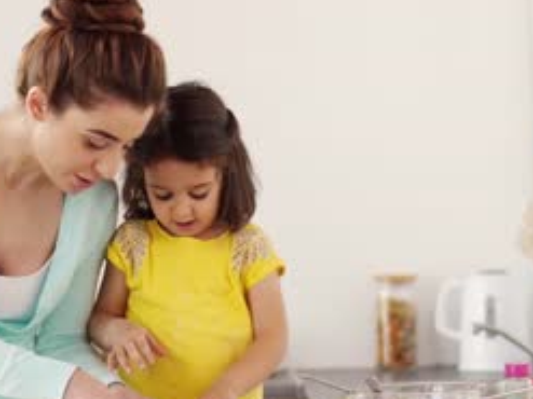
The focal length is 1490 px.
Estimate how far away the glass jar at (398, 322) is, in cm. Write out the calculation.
Endpoints: (395, 273), (395, 370)
True size ≈ 24.4 cm
Size in the image = 370 - 273 = 97 px
Depth = focal length × true size / size in the image = 1490 × 24.4 / 97 = 374.8 cm
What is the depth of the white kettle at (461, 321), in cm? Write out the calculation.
Endpoints: (482, 269), (482, 372)
True size ≈ 25.3 cm
Size in the image = 372 - 269 = 103 px
Depth = focal length × true size / size in the image = 1490 × 25.3 / 103 = 366.0 cm
